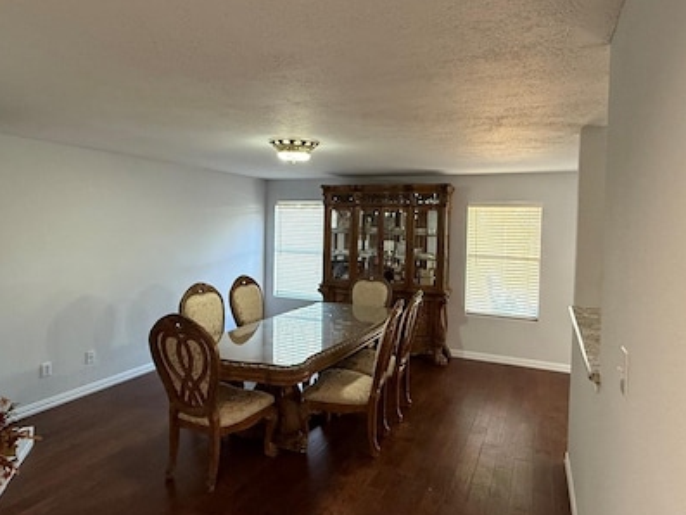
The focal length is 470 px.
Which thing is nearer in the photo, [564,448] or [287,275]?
[564,448]

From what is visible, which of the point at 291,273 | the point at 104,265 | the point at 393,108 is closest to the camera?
the point at 393,108

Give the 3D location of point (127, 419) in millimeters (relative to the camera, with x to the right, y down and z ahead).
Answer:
(-1694, 1263, 3805)

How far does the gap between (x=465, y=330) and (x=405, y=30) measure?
178 inches

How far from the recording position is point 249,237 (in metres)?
6.30

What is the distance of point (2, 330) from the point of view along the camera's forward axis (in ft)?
11.9

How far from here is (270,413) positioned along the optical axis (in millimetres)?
3178

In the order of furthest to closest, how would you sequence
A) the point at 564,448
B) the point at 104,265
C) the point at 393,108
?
the point at 104,265 → the point at 564,448 → the point at 393,108

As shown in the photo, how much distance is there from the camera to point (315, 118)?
2.68m

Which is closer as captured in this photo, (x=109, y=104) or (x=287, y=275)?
(x=109, y=104)

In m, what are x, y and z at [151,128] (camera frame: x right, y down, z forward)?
(-1.26, -0.86, 3.09)

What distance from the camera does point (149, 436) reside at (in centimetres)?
351

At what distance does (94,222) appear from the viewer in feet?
14.0

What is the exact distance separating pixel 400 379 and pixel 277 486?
4.81ft

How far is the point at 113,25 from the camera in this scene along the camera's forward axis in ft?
4.83

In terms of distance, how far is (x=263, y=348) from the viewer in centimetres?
324

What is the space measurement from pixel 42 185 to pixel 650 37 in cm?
419

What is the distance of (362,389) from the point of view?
3.26m

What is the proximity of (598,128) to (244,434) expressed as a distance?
3.19 metres

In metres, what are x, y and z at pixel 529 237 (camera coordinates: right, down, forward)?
(2.08, -0.23, 5.11)

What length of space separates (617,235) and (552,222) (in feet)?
12.8

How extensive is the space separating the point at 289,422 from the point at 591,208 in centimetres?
246

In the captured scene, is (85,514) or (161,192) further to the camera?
(161,192)
